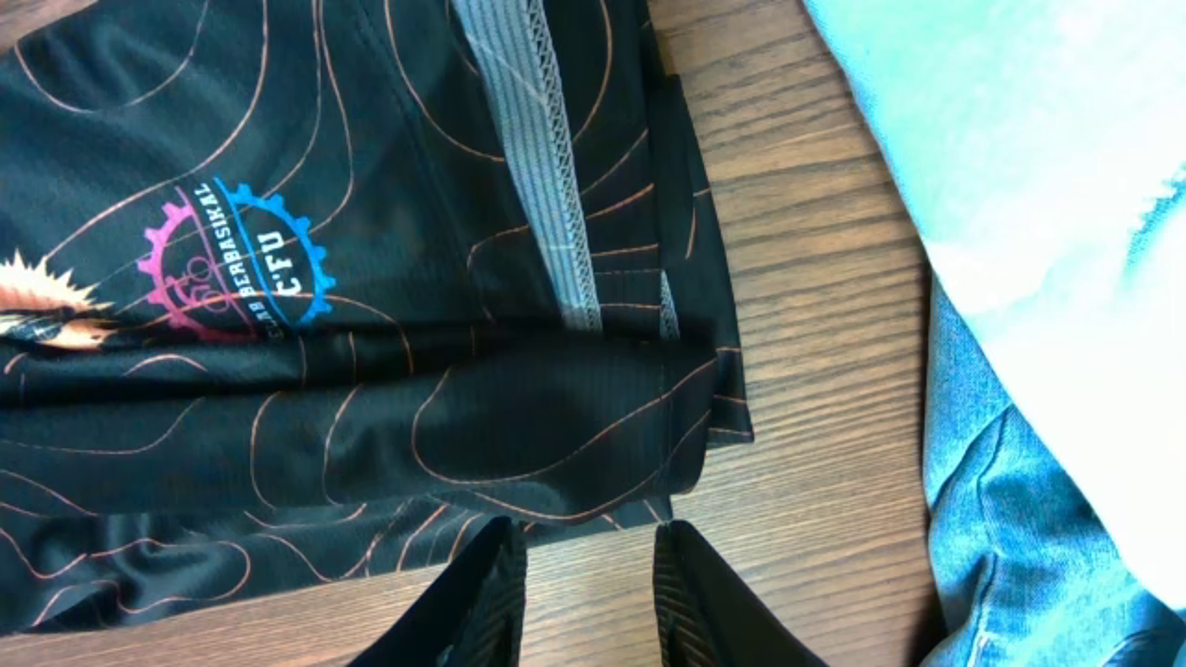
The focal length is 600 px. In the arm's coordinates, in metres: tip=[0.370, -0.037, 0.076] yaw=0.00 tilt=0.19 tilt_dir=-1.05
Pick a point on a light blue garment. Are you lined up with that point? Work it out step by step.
Light blue garment: pixel (1047, 604)
Where the gripper would land: (564, 330)
Offset right in the image ≈ 0.158 m
Offset up in the image ≈ -0.106 m
Image right, in the arm's axes = (cos(yaw), sin(yaw)) = (cos(0.00), sin(0.00)) = (1.000, 0.000)
Image up, in the arm's axes = (-sin(yaw), cos(yaw)) = (0.000, 1.000)
Move = offset right × image right + offset up × image up = 0.158 × (1.000, 0.000) + (-0.106) × (0.000, 1.000) = (0.158, -0.106) m
Goal = tip + move = (0.370, -0.037) + (0.158, -0.106) = (0.528, -0.143) m
Distance to move = √(0.158² + (-0.106)²) = 0.190 m
Lined up (within 0.02 m)? 0.190 ≥ 0.02, so no
